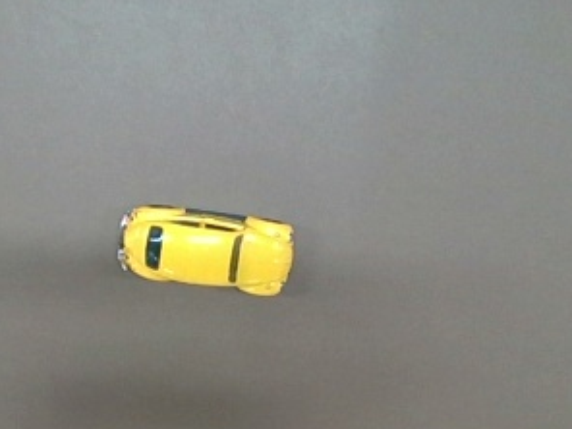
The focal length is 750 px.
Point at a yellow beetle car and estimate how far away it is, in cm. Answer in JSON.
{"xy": [167, 242], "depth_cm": 45.2}
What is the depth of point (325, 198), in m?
0.478
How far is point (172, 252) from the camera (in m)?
0.452
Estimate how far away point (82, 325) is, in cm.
49.9
